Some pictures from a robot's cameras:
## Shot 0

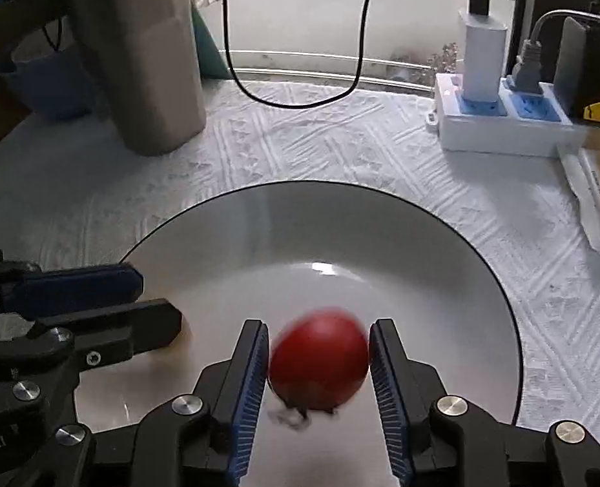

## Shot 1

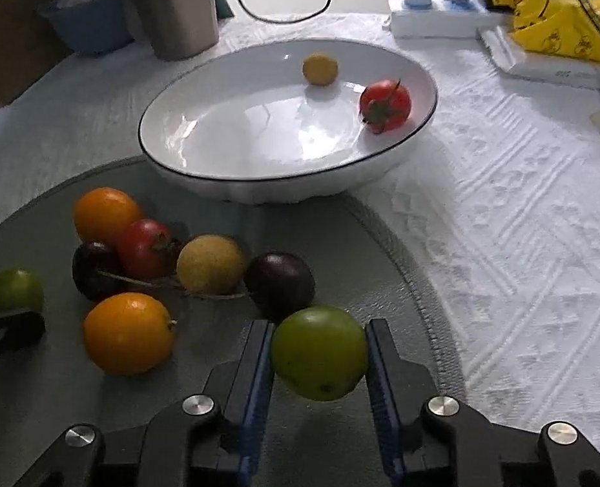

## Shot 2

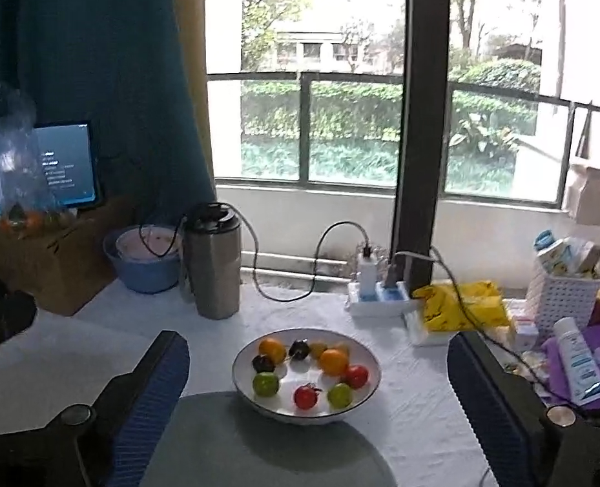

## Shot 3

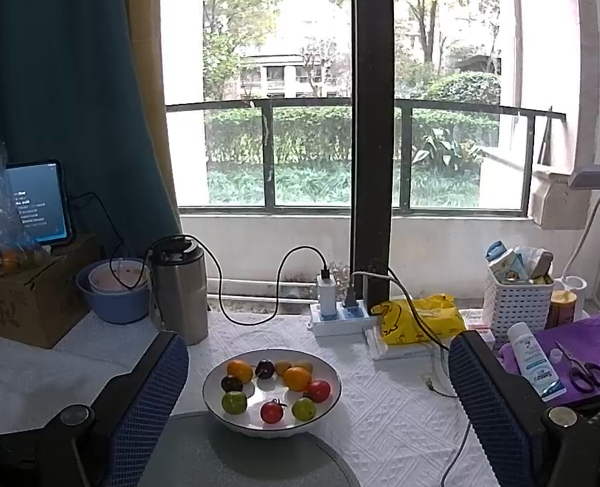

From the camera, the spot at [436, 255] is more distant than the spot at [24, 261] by 1573 mm.
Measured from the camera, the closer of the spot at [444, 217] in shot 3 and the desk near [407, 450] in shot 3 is the desk near [407, 450] in shot 3.
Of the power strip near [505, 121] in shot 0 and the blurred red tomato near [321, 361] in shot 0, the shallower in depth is the blurred red tomato.
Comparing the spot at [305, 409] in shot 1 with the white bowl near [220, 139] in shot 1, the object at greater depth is the white bowl near [220, 139] in shot 1.
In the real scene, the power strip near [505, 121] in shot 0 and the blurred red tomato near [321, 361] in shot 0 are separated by 209 mm, point to point.
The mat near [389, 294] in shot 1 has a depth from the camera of 157 mm.
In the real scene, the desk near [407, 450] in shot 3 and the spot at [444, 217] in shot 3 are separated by 1870 mm, point to point.
